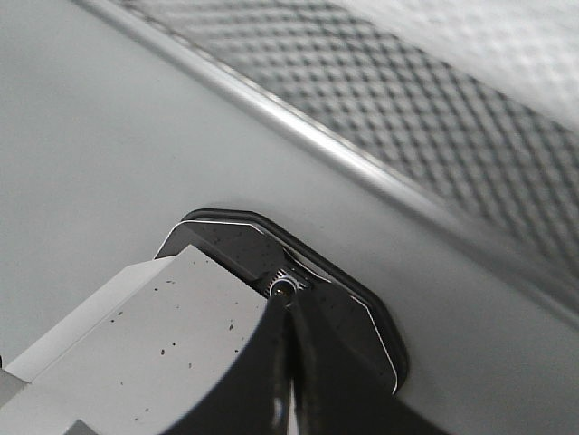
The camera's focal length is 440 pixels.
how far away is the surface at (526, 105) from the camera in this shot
181 millimetres
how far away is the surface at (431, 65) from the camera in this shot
188 millimetres
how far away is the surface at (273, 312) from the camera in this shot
101 millimetres
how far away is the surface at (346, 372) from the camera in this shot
76 millimetres
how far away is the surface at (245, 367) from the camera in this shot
79 millimetres
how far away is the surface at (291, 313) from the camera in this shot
100 millimetres
